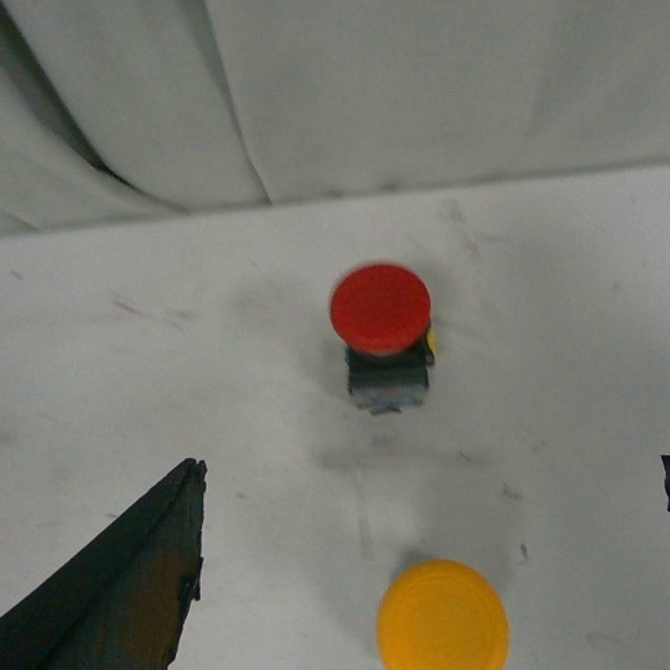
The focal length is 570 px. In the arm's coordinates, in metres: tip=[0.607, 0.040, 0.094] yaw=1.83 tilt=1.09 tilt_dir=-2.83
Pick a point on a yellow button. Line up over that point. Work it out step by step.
Yellow button: pixel (443, 620)
Going straight down, the gripper lands at: (418, 558)
Error right in the image ≈ 0.006 m
Error up in the image ≈ -0.017 m
Image right, in the arm's axes = (cos(yaw), sin(yaw)) = (cos(1.83), sin(1.83)) = (-0.256, 0.967)
Image up, in the arm's axes = (-sin(yaw), cos(yaw)) = (-0.967, -0.256)
Move = error right * image right + error up * image up = 0.006 * (-0.256, 0.967) + (-0.017) * (-0.967, -0.256) = (0.015, 0.010) m
Target = tip + move = (0.607, 0.040) + (0.015, 0.010) = (0.622, 0.050) m
Distance to move = sqrt(0.015^2 + 0.010^2) = 0.018 m
Lined up before the move (within 0.02 m)? 0.018 < 0.02, so yes
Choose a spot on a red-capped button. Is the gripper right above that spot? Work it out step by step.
Red-capped button: pixel (382, 304)
Going straight down, the gripper lands at: (418, 558)
Error right in the image ≈ -0.011 m
Error up in the image ≈ 0.089 m
Image right, in the arm's axes = (cos(yaw), sin(yaw)) = (cos(1.83), sin(1.83)) = (-0.256, 0.967)
Image up, in the arm's axes = (-sin(yaw), cos(yaw)) = (-0.967, -0.256)
Move = error right * image right + error up * image up = -0.011 * (-0.256, 0.967) + 0.089 * (-0.967, -0.256) = (-0.083, -0.033) m
Target = tip + move = (0.607, 0.040) + (-0.083, -0.033) = (0.524, 0.007) m
Distance to move = sqrt((-0.083)^2 + (-0.033)^2) = 0.089 m
Lined up (within 0.02 m)? 0.089 >= 0.02, so no
